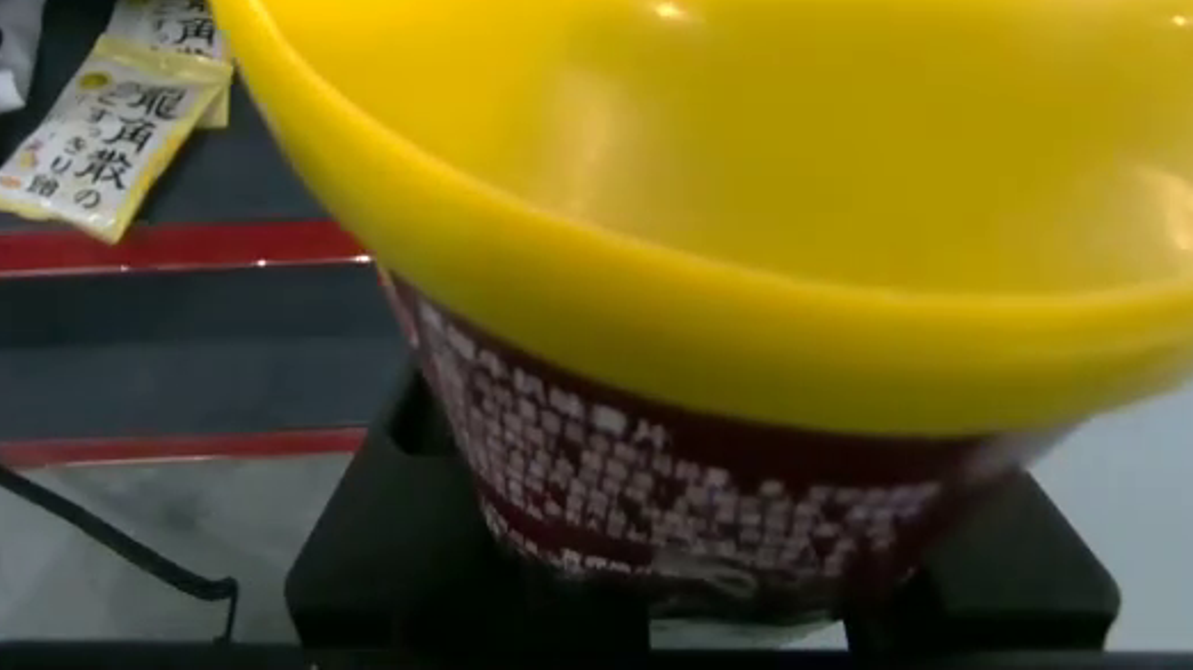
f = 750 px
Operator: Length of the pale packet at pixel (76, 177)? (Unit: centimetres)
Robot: 18.4 cm
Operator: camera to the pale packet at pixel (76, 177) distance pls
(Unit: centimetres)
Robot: 60.9 cm
